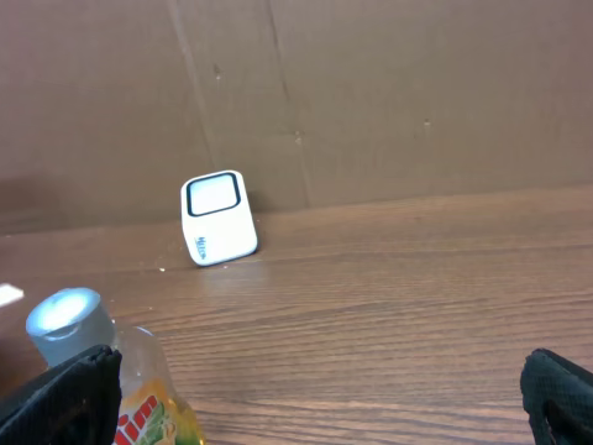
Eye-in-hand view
Tell me how far the end effector's fingertips are from the bottle at x=69, y=326. (Unit: metres)
=> approx. 0.144 m
